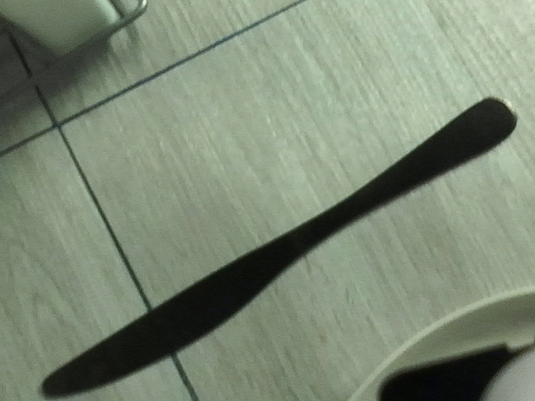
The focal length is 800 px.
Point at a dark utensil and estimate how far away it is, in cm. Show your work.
Pixel: (215, 298)
Endpoints: (60, 397), (511, 110)
Span in pixels = sqrt((511 - 60)^2 + (397 - 110)^2) = 535 px
Real span ≈ 23.7 cm
Distance = focal length * real span / span in pixels = 800 * 23.7 / 535 = 35.4 cm
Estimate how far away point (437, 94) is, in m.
0.375
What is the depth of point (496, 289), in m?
0.357
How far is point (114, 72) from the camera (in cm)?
37.3
